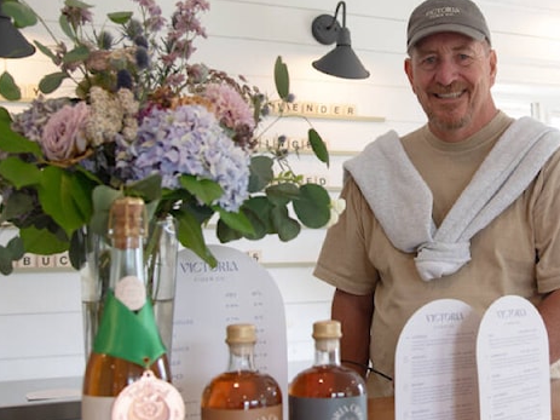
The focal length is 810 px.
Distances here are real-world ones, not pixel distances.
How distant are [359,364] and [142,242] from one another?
3.48 ft

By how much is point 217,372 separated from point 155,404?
0.29 metres

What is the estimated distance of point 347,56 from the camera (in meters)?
3.28

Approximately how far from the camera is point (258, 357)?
1.07 metres

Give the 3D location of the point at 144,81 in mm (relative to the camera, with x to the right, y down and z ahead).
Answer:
(-153, -148, 954)

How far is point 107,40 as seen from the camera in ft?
3.14

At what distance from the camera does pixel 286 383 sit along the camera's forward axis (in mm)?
1106

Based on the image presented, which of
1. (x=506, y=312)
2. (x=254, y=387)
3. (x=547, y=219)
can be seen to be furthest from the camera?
(x=547, y=219)

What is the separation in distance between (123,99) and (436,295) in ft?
2.99

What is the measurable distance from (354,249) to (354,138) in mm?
1953

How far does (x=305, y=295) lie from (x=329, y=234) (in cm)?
174

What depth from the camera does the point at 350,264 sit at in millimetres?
1789

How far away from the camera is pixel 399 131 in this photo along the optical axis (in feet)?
12.3

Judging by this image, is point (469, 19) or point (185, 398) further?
point (469, 19)

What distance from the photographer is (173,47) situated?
0.98 m

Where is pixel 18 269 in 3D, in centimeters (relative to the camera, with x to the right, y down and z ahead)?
(-97, 22, 322)

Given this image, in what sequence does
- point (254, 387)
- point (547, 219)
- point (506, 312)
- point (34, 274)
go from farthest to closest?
point (34, 274)
point (547, 219)
point (506, 312)
point (254, 387)

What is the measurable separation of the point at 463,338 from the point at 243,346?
0.33 metres

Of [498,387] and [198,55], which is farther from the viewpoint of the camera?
[198,55]

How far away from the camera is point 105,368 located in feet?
2.58

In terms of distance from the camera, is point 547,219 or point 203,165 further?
point 547,219

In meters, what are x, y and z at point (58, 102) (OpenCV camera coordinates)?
(-0.24, -0.12, 0.92)

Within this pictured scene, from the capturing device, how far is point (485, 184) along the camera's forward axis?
1554 millimetres
